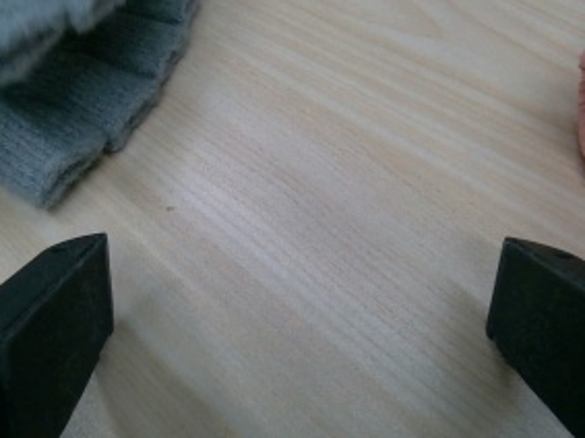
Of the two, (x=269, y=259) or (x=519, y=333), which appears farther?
(x=269, y=259)

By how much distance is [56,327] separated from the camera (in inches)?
2.41

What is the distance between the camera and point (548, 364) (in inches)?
2.99

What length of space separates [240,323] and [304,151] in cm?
5.1

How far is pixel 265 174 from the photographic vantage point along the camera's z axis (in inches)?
4.73

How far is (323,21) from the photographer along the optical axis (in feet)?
0.496

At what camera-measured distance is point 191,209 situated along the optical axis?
0.113 m

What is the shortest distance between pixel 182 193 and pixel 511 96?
4.00 inches

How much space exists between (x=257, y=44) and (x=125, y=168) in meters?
0.060

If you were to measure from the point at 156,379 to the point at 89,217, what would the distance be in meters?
0.044

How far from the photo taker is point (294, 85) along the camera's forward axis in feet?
0.447

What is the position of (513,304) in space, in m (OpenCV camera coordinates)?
(0.040, 0.016, 0.084)

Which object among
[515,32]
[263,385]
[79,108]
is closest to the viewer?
[263,385]

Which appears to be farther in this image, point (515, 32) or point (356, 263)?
point (515, 32)

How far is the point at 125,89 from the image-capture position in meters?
0.124

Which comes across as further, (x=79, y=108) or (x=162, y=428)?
(x=79, y=108)

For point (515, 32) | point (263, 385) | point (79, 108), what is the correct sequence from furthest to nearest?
point (515, 32) > point (79, 108) > point (263, 385)

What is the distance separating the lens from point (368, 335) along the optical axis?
0.333 feet

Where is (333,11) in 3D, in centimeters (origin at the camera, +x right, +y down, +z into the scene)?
(1.4, -7.0, 15.4)

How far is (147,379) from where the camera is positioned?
0.093 metres

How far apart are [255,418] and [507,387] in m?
0.054

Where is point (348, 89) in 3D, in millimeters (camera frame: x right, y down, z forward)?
(16, -39, 137)
